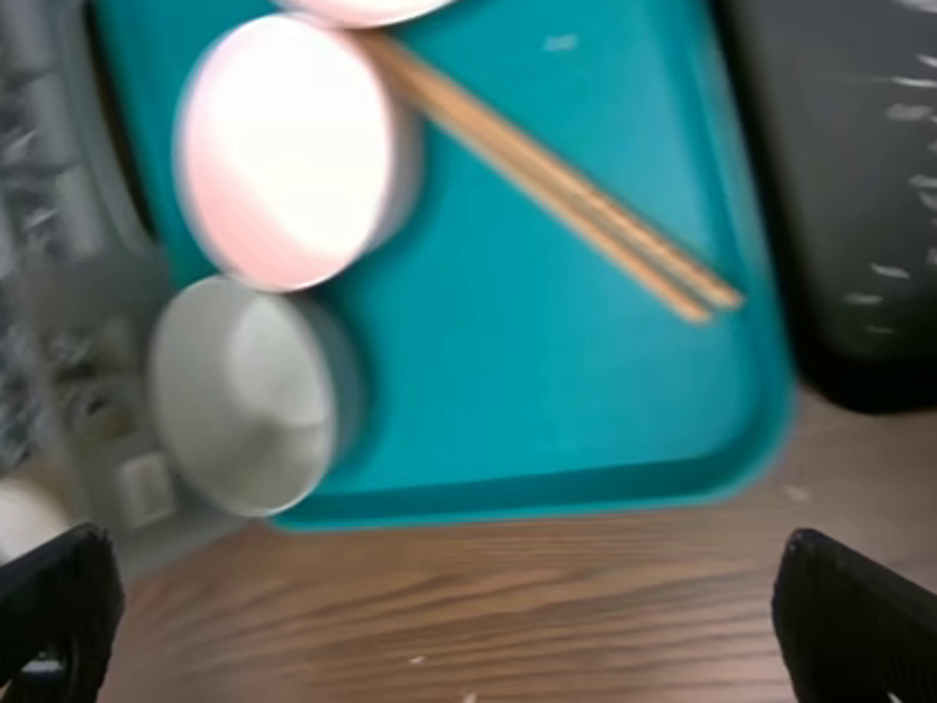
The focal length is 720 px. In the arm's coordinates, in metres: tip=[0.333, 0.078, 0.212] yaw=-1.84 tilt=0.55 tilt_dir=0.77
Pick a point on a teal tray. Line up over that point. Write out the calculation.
Teal tray: at (565, 404)
Spot straight below the gripper: (701, 318)
Error right in the picture ≈ -0.056 m
Error up in the picture ≈ -0.046 m
Picture right, in the arm's axes = (cos(yaw), sin(yaw)) = (cos(-1.84), sin(-1.84)) = (-0.266, -0.964)
Picture up, in the arm's axes = (-sin(yaw), cos(yaw)) = (0.964, -0.266)
Move = error right · picture right + error up · picture up = -0.056 · (-0.266, -0.964) + (-0.046) · (0.964, -0.266) = (-0.029, 0.066) m
New position = tip + move = (0.333, 0.078) + (-0.029, 0.066) = (0.304, 0.144) m
Distance to move = √((-0.029)² + 0.066²) = 0.072 m
Lined up before the move (within 0.02 m)? 0.072 ≥ 0.02, so no
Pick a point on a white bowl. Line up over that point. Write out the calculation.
White bowl: at (256, 382)
Spot straight below the gripper: (701, 318)
Error right in the picture ≈ -0.238 m
Error up in the picture ≈ -0.060 m
Picture right, in the arm's axes = (cos(yaw), sin(yaw)) = (cos(-1.84), sin(-1.84)) = (-0.266, -0.964)
Picture up, in the arm's axes = (-sin(yaw), cos(yaw)) = (0.964, -0.266)
Move = error right · picture right + error up · picture up = -0.238 · (-0.266, -0.964) + (-0.060) · (0.964, -0.266) = (0.005, 0.245) m
New position = tip + move = (0.333, 0.078) + (0.005, 0.245) = (0.338, 0.323) m
Distance to move = √(0.005² + 0.245²) = 0.245 m
Lined up before the move (within 0.02 m)? 0.245 ≥ 0.02, so no
